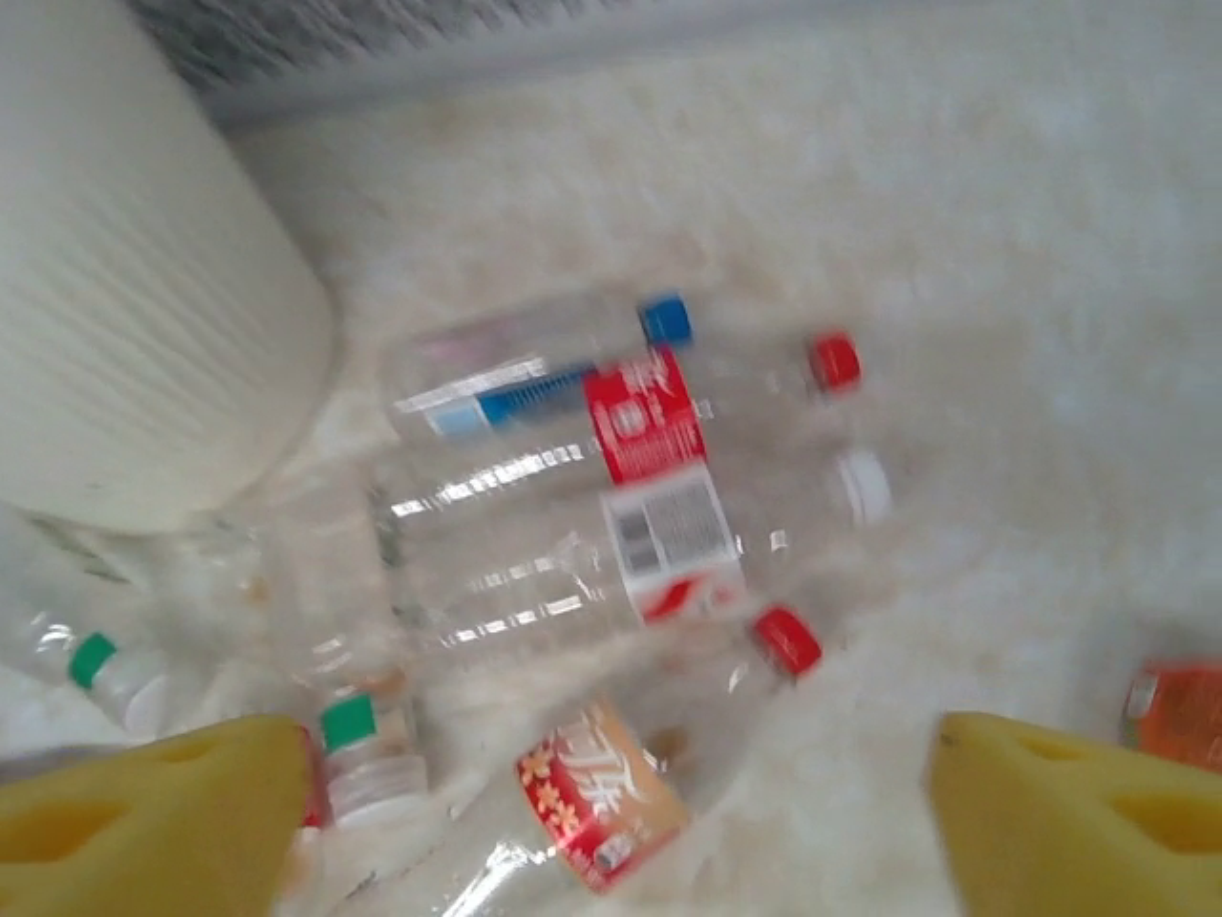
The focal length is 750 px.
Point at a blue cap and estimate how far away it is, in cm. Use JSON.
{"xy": [663, 316], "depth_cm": 38.9}
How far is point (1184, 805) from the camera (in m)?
0.070
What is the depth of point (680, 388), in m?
0.340
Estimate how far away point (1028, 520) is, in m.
0.344
